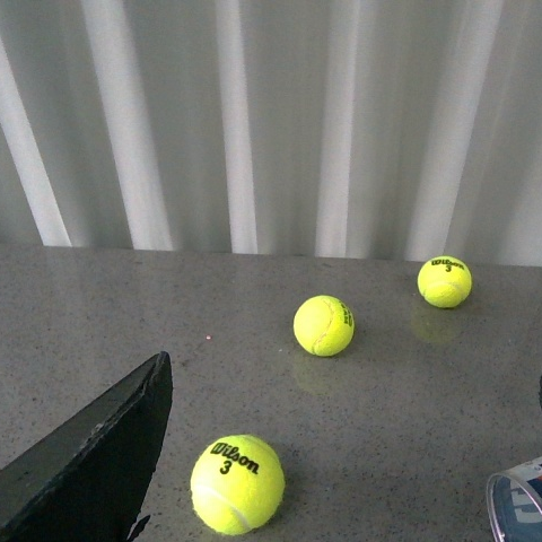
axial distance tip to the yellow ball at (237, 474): 12 cm.
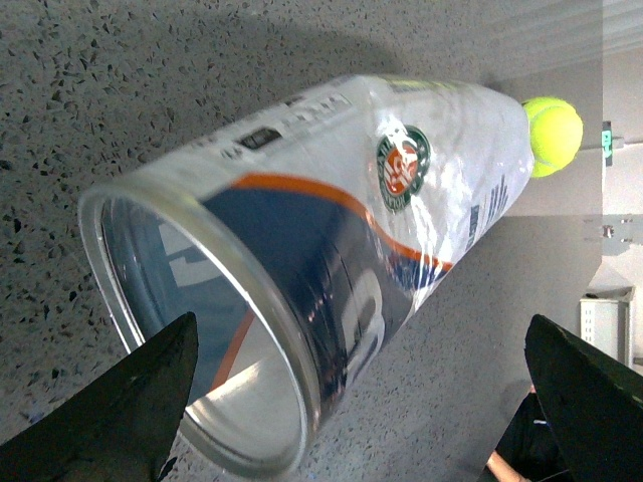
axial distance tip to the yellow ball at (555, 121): 26 cm.
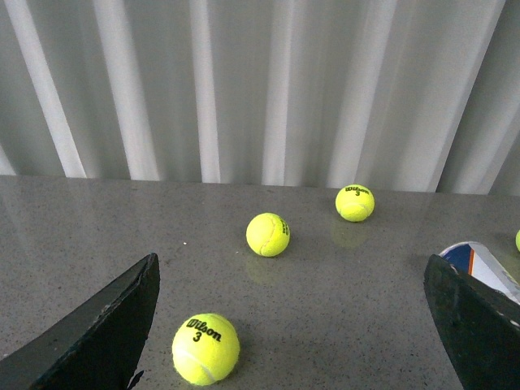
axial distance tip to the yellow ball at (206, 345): 12 cm.
